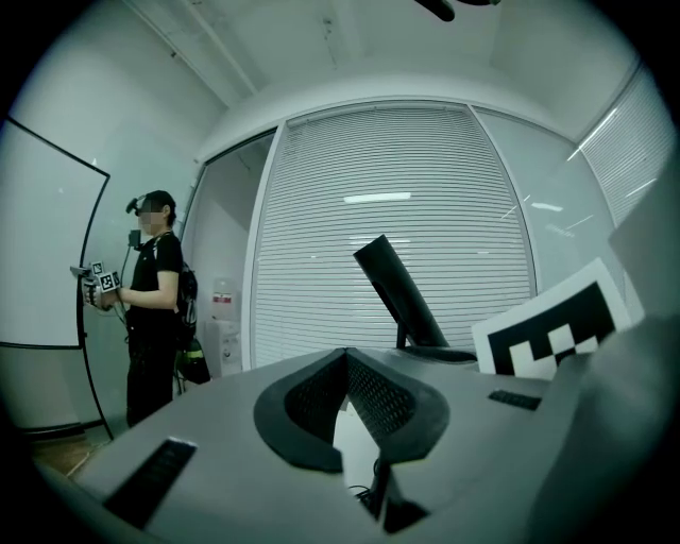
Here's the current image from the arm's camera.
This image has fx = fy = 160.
Along the viewing direction, how far away is the lamp near (391, 289)? Answer in a sentence.
=> The depth is 180 mm.
How much distance lies between pixel (255, 313) and the lamp near (391, 289), point to point? Tell me briefly.
=> Close to 691 mm.
Give me the direct distance from pixel (354, 251) to pixel (362, 147). Tell me briefly.
=> ~571 mm
Now find how far pixel (231, 182) is from pixel (418, 298). Tell me briefly.
=> 1841 mm or so.
In terms of distance to the camera, which is greater: pixel (418, 298) or pixel (255, 313)? Tell me briefly.
=> Probably pixel (255, 313).
